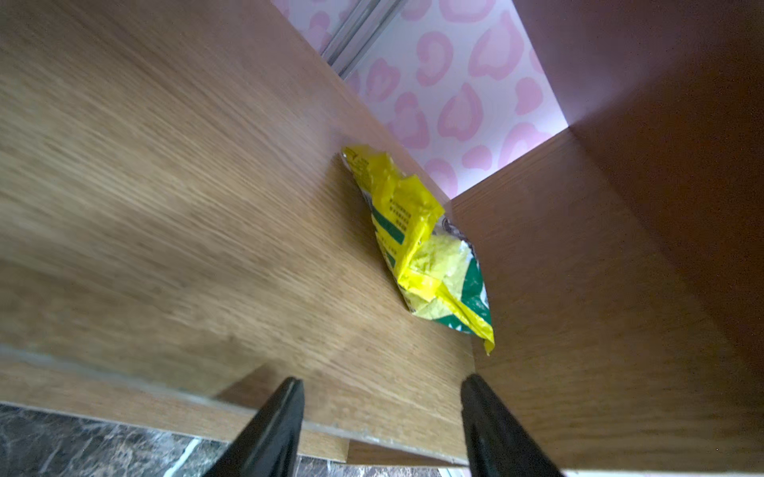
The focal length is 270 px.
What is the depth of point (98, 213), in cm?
8.8
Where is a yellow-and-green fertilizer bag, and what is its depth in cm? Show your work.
Pixel: (431, 259)
Opposite edges: (376, 151), (468, 332)
Size in the image = sqrt((468 - 376)**2 + (332 - 151)**2) = 203 px
Real size ~ 12.5 cm
Depth = focal length * real size / size in the image = 270 * 12.5 / 203 = 16.6 cm
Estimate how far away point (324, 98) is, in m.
0.224
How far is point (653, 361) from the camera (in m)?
0.151
